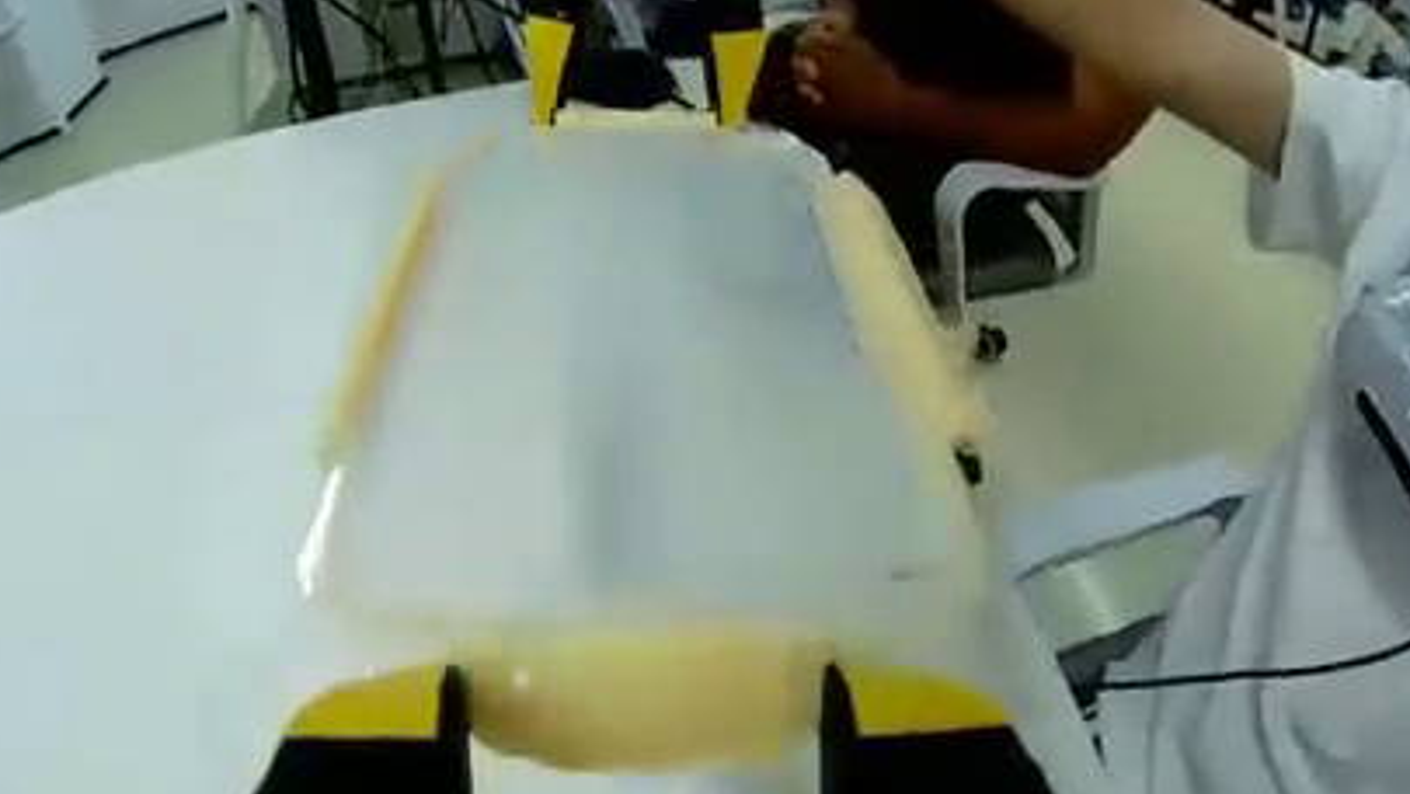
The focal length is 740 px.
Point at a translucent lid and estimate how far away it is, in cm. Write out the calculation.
Position in the image: (624, 398)
Edge pixels: (354, 369), (893, 381)
Size in pixels = √((893 − 354)² + (381 − 369)²) = 539 px
Real size ≈ 13.0 cm
Depth = focal length × real size ÷ size in pixels = 740 × 13.0 ÷ 539 = 17.8 cm
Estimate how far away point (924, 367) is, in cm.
16.6
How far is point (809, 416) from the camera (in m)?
0.160
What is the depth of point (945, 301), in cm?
85.9
